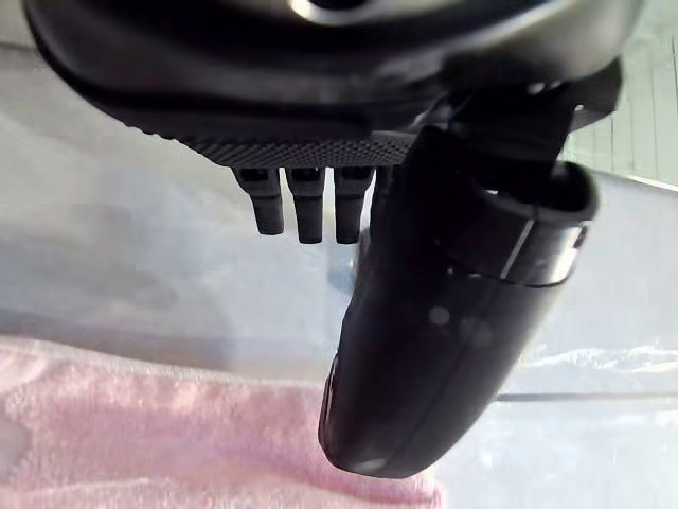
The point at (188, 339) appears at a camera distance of 186 mm.
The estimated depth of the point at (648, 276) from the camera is 300 mm.
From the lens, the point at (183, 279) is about 191 mm away.
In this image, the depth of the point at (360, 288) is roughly 64 mm.
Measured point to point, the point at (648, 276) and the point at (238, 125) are 386 mm apart.
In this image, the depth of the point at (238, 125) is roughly 53 mm.
